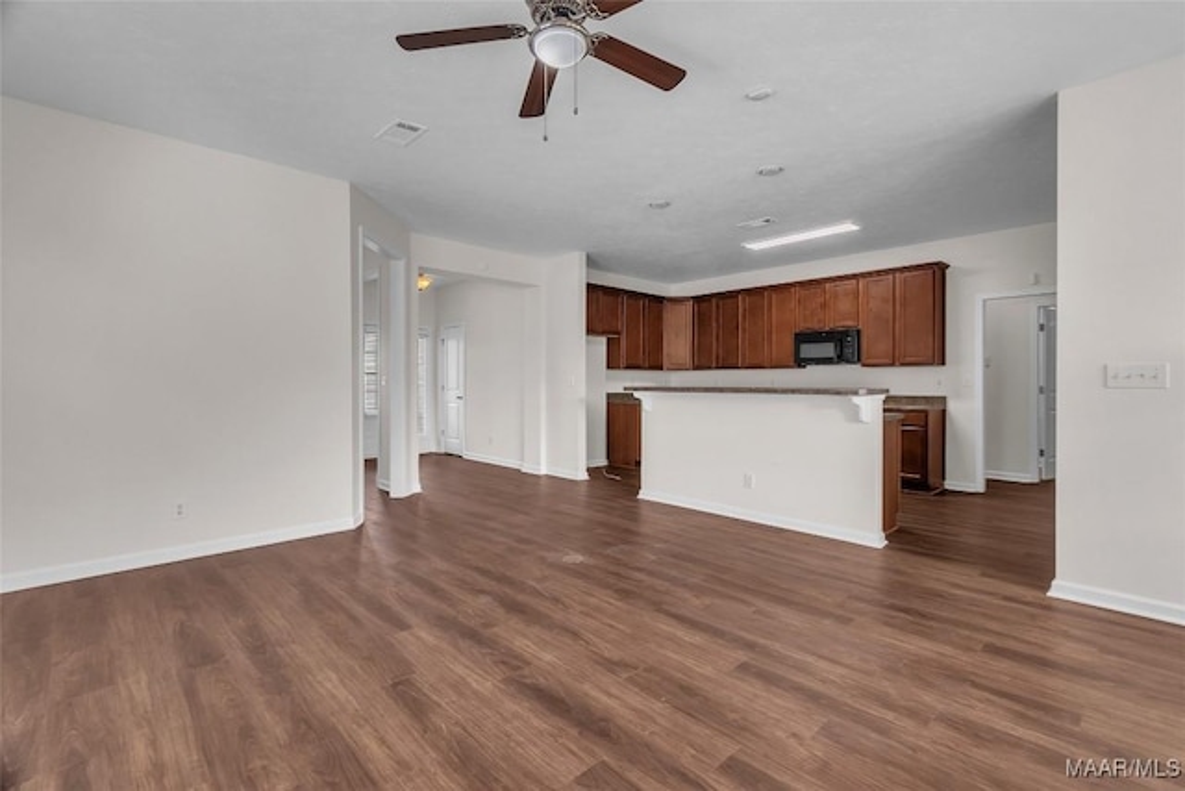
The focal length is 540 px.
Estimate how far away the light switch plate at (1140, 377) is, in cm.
272.7
